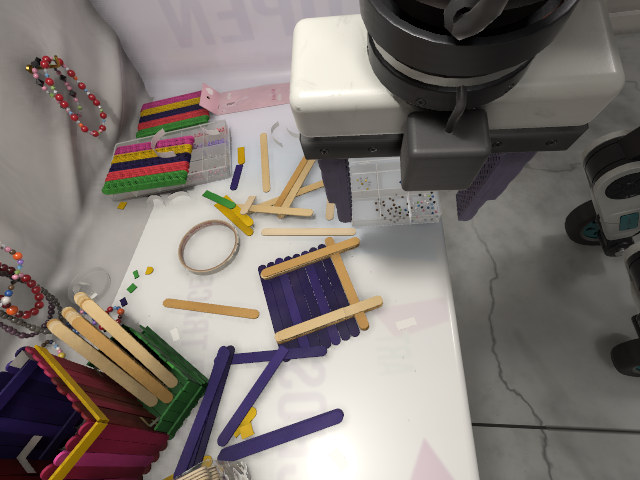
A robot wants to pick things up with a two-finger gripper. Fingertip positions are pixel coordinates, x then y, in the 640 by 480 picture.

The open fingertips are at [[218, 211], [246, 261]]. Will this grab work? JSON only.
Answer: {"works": false, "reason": "slips"}

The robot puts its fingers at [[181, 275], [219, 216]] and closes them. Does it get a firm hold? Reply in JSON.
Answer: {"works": true}

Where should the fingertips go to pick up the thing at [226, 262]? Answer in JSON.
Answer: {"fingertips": [[198, 222], [224, 274]]}

